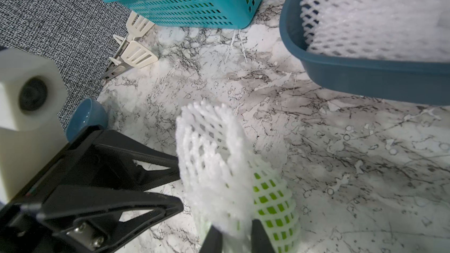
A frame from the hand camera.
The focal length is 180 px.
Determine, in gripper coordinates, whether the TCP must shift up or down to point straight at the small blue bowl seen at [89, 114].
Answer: Down.
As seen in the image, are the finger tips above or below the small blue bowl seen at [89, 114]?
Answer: Below.
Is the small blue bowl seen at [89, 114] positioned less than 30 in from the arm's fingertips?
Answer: Yes.
